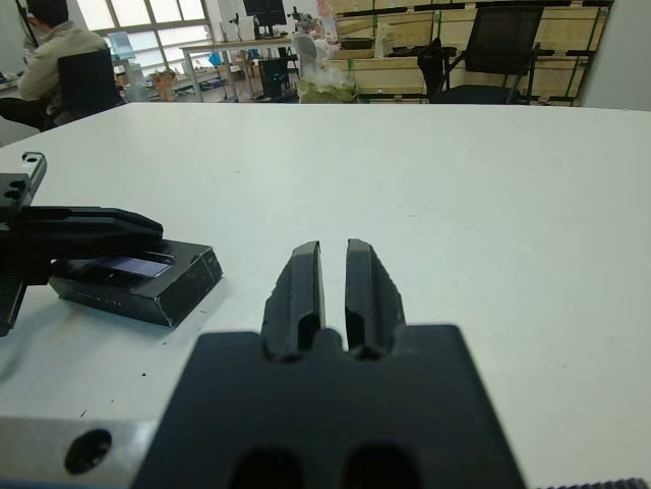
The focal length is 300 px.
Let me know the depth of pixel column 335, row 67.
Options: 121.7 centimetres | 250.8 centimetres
250.8 centimetres
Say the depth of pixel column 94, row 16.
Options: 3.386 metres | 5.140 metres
3.386 metres
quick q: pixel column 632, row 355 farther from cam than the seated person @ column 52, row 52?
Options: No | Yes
No
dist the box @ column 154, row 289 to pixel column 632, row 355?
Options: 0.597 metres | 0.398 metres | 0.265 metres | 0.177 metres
0.265 metres
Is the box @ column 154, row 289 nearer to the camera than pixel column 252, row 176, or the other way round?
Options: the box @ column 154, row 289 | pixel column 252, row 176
the box @ column 154, row 289
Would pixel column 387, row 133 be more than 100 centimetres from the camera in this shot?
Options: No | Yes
No
